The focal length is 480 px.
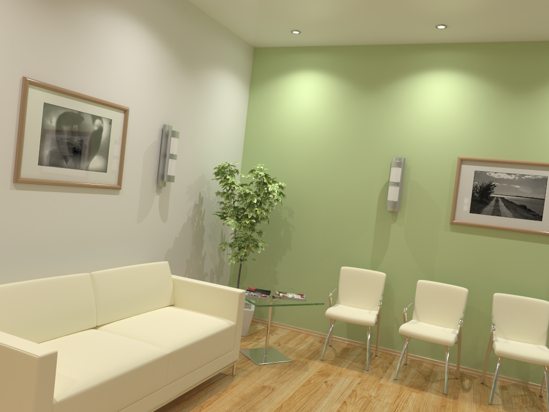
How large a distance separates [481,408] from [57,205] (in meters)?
3.77

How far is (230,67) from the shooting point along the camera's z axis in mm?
5437

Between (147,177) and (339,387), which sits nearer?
(339,387)

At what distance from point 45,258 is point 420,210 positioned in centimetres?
360

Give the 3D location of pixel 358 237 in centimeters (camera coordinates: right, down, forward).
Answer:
(94, 36, 532)

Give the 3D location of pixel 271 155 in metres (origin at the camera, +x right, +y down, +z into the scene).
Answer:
(-0.04, -0.62, 5.77)

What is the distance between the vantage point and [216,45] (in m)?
5.13

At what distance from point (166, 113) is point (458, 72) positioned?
3.00 metres

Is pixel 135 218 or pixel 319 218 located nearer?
pixel 135 218

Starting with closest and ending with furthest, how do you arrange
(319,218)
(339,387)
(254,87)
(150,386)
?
(150,386), (339,387), (319,218), (254,87)

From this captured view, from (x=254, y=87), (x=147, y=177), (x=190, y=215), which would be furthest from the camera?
(x=254, y=87)

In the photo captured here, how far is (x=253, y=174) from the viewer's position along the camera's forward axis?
514cm

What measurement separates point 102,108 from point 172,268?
182 cm

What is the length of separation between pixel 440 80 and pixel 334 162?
55.4 inches

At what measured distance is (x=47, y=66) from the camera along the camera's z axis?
129 inches

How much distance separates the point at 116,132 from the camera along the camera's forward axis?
3.93m

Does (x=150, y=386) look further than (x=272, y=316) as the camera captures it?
No

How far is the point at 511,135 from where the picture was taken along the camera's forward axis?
4706mm

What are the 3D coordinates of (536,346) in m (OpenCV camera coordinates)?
(2.36, 1.27, 4.28)

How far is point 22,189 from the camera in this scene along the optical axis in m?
3.20

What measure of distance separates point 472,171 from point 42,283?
4.03 metres

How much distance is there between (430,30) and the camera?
4.68 metres

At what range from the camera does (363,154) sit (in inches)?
209
